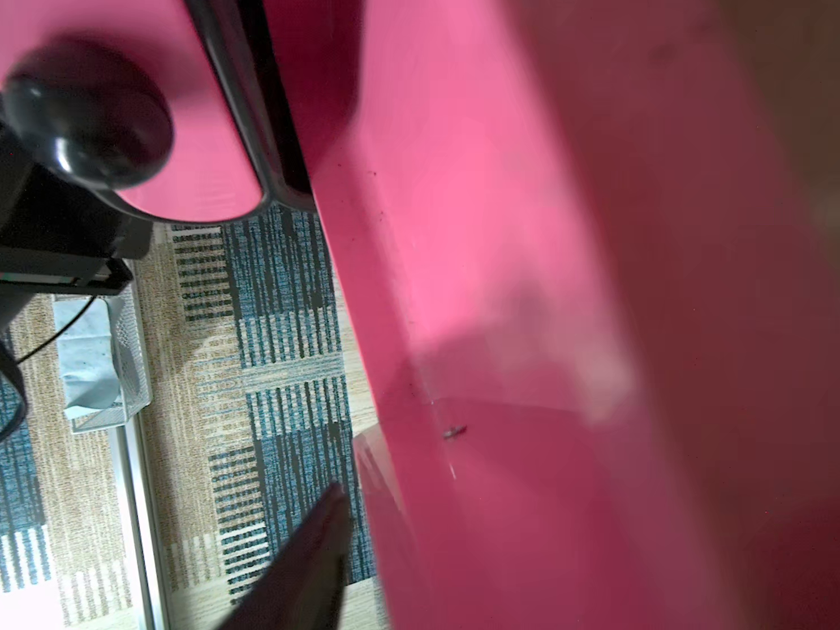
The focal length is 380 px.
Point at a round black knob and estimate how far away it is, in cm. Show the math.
Location: (84, 105)
Endpoints: (54, 171), (124, 57)
Span in pixels = √((124 − 54)² + (171 − 57)²) = 134 px
Actual span ≈ 2.8 cm
Distance from the camera = focal length × actual span ÷ span in pixels = 380 × 2.8 ÷ 134 = 7.9 cm
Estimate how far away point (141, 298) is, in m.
0.530
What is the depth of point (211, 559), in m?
0.568
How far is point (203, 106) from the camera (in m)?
0.110
